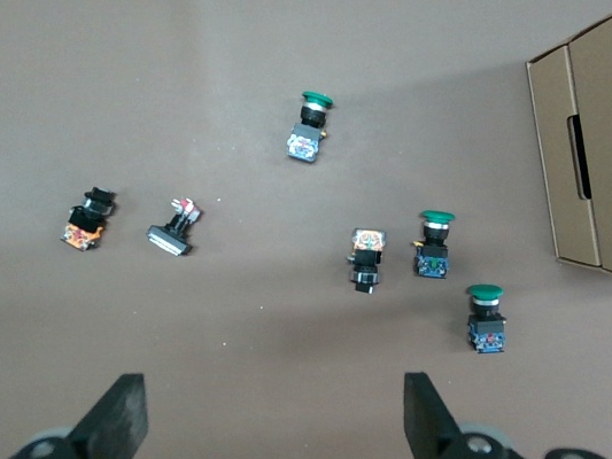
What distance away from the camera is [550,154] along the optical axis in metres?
0.514

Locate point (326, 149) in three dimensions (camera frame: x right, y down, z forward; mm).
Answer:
(25, -97, 542)

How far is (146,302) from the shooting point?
0.563m

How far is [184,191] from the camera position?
550 mm

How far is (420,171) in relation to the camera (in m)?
0.542

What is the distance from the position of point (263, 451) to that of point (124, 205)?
36.3 centimetres

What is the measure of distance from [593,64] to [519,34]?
136 millimetres

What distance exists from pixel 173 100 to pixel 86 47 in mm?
126

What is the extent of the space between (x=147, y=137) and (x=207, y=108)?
8.3cm

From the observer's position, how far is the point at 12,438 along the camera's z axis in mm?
584

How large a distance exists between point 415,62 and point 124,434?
1.678ft

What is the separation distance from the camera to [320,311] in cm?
55.9

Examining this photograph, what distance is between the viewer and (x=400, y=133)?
0.538 m

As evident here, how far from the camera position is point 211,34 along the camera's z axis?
53.4 centimetres

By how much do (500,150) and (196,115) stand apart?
372 mm

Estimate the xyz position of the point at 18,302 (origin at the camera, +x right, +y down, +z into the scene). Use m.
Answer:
(-0.372, 0.094, 0.567)

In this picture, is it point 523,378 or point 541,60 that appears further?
point 523,378

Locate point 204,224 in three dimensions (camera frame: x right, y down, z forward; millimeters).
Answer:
(-126, -7, 553)

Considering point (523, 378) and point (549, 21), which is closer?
point (549, 21)

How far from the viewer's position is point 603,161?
16.75 inches
